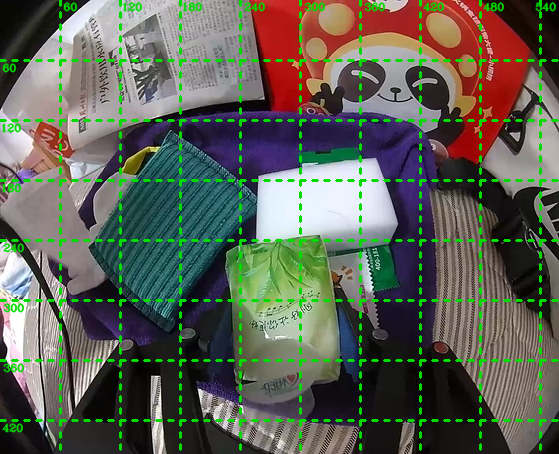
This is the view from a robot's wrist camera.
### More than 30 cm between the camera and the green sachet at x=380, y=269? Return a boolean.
false

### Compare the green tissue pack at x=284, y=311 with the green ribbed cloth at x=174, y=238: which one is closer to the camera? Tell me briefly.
The closer one is the green tissue pack.

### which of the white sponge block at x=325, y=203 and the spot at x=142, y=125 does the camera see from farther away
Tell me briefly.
It's the spot at x=142, y=125.

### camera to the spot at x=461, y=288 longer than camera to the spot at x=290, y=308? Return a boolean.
true

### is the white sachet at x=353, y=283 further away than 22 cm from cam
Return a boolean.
false

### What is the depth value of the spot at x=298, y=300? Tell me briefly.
Around 9.7 cm.

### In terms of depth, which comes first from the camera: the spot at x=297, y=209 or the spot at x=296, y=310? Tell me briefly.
The closer one is the spot at x=296, y=310.

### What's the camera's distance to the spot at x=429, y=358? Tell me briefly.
6.0 cm, roughly.

